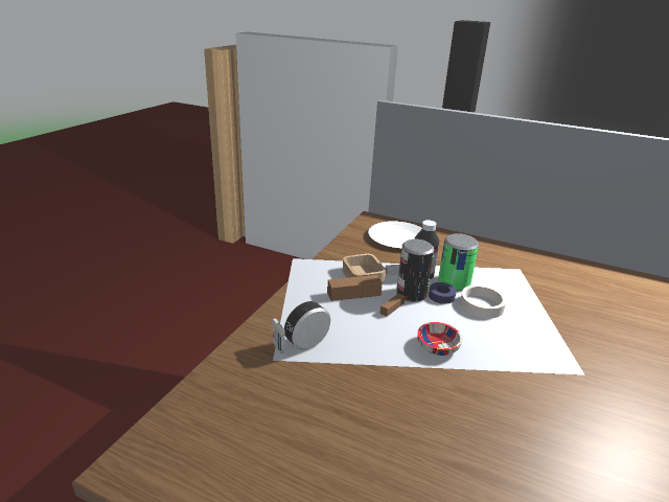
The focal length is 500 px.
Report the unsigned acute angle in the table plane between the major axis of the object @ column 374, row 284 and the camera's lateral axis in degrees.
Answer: ~14 deg.
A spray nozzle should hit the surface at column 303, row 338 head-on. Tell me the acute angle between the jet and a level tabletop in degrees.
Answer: ~0 deg.
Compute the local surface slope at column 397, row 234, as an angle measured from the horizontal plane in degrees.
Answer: ~0 deg.
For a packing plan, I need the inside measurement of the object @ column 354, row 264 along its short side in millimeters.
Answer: ~67mm.
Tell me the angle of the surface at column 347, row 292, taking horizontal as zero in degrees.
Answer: ~89 deg.
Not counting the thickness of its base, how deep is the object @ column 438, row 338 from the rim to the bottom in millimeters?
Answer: ~21mm.
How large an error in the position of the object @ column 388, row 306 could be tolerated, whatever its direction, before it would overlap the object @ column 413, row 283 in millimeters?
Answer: ~7mm.
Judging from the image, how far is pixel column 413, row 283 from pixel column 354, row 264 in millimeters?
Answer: ~185mm.
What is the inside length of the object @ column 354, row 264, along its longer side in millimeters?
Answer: ~79mm.
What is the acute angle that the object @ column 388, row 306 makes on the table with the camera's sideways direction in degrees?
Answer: ~51 deg.
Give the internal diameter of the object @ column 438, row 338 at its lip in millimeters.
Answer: ~74mm.
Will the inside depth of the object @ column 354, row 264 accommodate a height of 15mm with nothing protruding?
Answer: Yes.
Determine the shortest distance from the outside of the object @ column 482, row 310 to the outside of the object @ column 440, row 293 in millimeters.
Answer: ~12mm.
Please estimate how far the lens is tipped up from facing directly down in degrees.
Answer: ~62 deg.
